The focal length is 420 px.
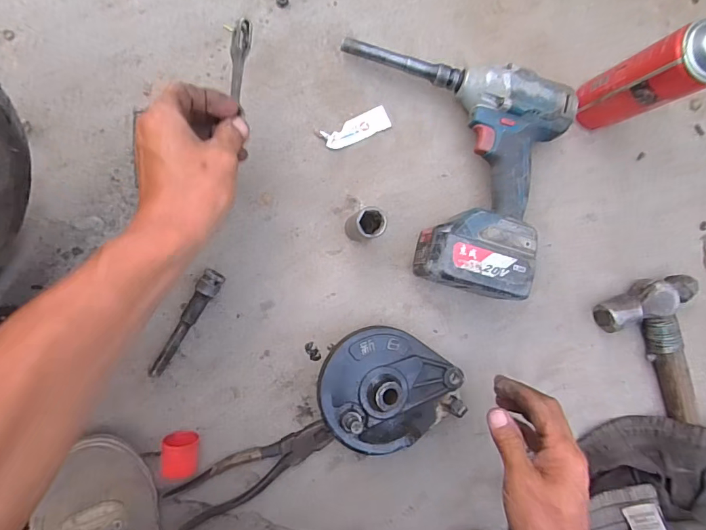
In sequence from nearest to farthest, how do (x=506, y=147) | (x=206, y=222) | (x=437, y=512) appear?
(x=206, y=222), (x=506, y=147), (x=437, y=512)

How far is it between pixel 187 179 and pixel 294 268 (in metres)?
0.186

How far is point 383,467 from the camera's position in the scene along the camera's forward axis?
18.73 inches

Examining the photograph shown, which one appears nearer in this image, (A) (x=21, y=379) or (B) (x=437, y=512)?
(A) (x=21, y=379)

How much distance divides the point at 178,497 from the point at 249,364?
16.1 centimetres

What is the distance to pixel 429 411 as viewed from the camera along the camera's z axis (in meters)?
0.444

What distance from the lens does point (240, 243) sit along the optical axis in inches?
17.53

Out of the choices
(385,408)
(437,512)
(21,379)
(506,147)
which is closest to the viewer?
(21,379)

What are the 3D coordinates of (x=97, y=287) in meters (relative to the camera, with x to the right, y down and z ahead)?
(-0.149, 0.013, 0.244)

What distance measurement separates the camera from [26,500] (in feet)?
0.710

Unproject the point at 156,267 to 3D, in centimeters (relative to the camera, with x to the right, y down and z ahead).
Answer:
(-12.7, 0.2, 27.0)

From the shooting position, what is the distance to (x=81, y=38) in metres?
0.419

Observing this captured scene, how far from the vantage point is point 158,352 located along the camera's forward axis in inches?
17.03

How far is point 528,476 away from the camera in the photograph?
34.3 cm

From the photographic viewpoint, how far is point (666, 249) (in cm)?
53.3

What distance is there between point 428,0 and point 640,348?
49.2cm

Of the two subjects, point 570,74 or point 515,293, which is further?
point 570,74

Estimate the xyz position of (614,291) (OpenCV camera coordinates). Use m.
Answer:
(0.323, 0.032, 0.518)

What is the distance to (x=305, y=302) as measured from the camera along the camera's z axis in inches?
18.10

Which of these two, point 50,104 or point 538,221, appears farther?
point 538,221

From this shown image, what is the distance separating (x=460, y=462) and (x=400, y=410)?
0.137 metres

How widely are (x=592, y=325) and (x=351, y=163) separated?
35.6 centimetres

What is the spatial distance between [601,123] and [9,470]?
59.5 centimetres
